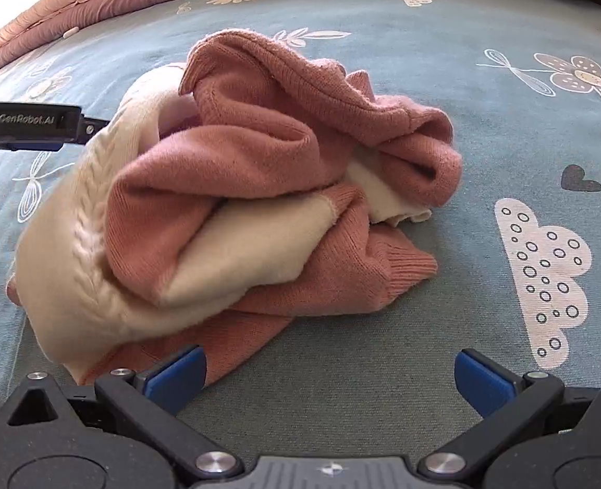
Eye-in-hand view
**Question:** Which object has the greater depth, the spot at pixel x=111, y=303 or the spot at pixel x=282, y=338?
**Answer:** spot at pixel x=282, y=338

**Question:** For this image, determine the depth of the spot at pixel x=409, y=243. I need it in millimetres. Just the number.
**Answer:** 246

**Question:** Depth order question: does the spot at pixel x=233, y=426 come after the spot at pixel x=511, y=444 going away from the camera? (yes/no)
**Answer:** yes

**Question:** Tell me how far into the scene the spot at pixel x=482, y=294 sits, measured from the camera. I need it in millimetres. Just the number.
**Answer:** 225

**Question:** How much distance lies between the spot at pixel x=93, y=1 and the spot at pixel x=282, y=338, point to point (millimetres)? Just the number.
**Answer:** 1214

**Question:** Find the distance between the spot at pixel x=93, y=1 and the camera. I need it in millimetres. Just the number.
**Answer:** 889

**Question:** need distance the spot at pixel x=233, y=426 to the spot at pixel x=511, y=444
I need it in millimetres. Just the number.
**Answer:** 173

